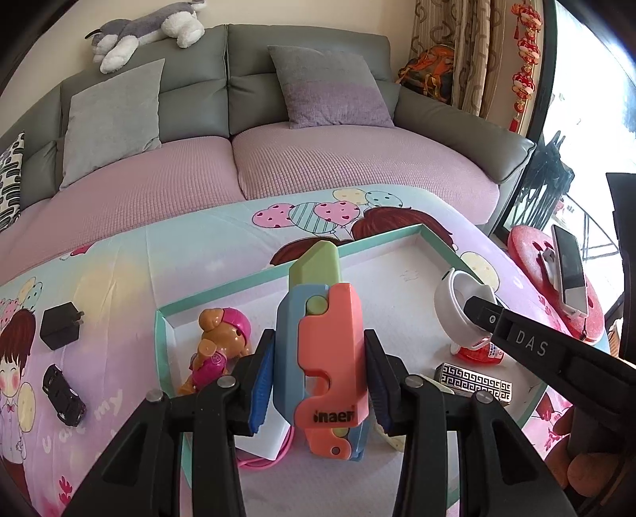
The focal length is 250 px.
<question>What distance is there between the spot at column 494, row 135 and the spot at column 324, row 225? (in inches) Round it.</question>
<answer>About 32 inches, straight-line.</answer>
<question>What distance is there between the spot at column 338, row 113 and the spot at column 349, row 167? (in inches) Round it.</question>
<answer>About 15 inches, straight-line.</answer>
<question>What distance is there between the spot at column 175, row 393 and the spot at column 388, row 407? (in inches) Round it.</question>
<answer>About 6 inches, straight-line.</answer>
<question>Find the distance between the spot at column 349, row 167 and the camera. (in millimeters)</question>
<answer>466 millimeters or so.</answer>
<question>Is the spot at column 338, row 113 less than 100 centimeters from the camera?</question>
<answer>yes</answer>
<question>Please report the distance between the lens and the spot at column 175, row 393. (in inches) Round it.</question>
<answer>Depth: 6 inches.</answer>
